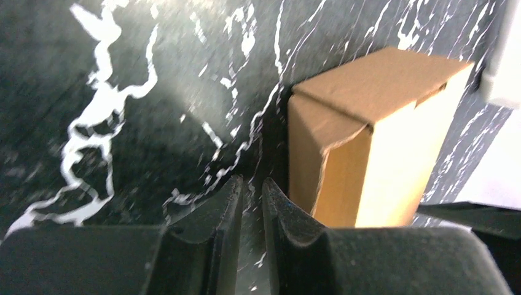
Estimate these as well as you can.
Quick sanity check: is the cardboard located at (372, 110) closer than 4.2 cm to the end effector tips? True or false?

false

